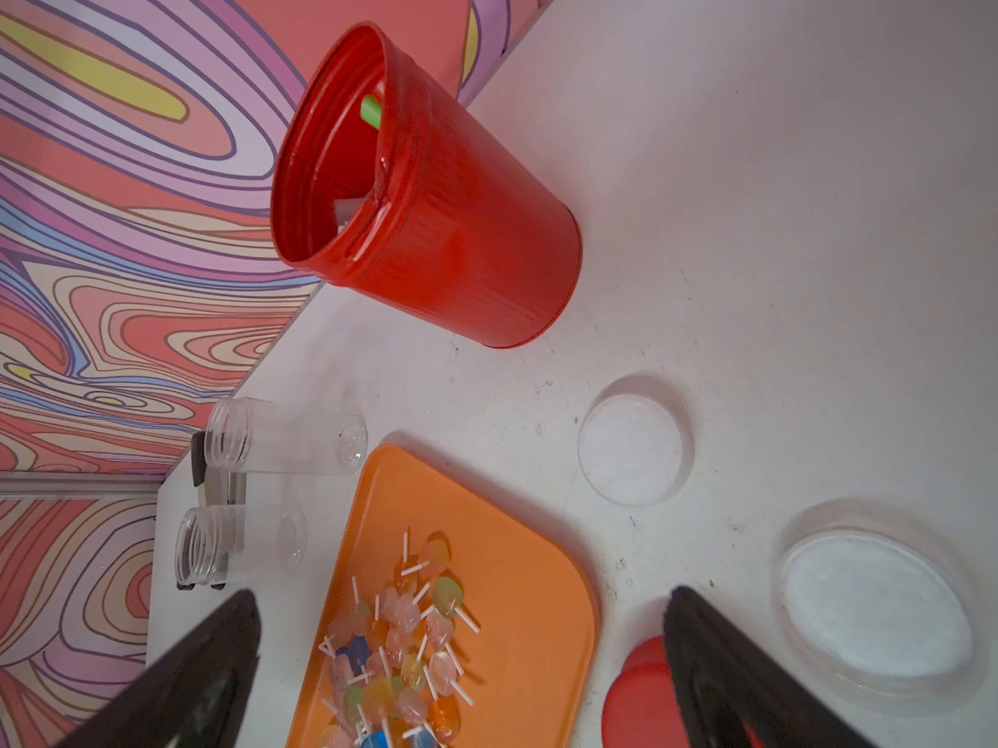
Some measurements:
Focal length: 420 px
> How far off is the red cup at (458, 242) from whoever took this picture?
Close to 20.4 cm.
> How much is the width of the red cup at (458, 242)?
roughly 10.2 cm
